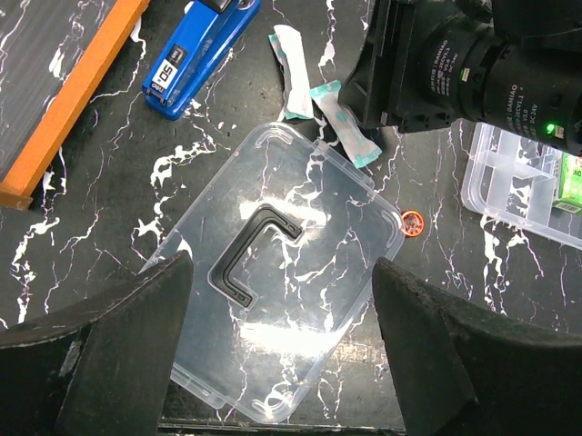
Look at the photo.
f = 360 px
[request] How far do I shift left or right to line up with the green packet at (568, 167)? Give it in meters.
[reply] 0.287 right
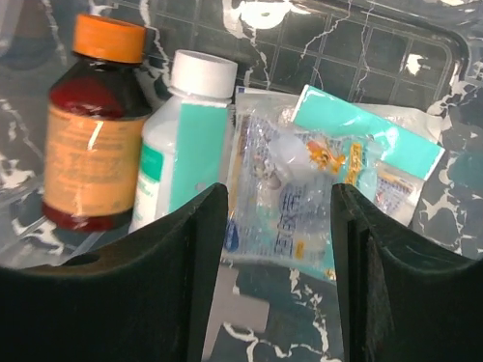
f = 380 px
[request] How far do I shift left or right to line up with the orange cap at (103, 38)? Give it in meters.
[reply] 0.075 left
